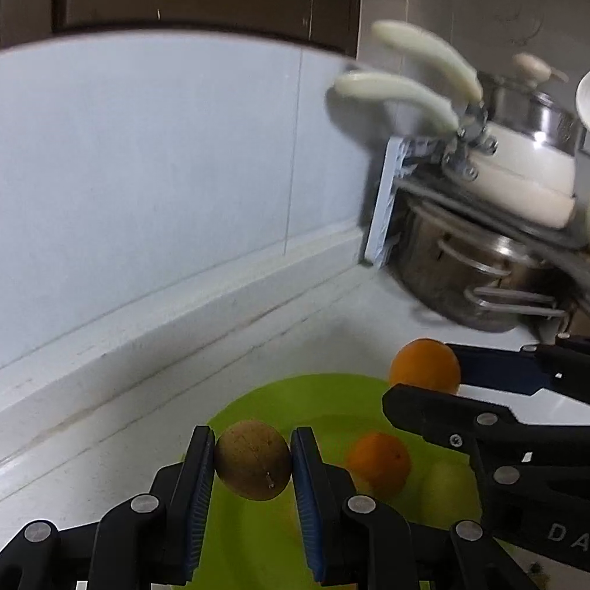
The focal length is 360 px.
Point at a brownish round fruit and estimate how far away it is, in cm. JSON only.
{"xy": [252, 459], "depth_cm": 9.9}
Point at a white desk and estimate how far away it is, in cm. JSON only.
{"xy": [140, 417], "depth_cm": 25.4}
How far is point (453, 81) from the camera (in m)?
0.23
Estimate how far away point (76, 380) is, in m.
0.23
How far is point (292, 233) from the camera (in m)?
0.34
